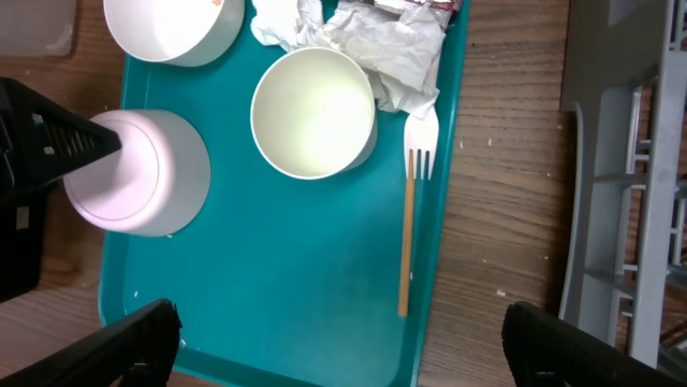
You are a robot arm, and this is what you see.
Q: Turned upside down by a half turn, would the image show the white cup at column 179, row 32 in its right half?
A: yes
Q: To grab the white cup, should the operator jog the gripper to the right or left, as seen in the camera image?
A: left
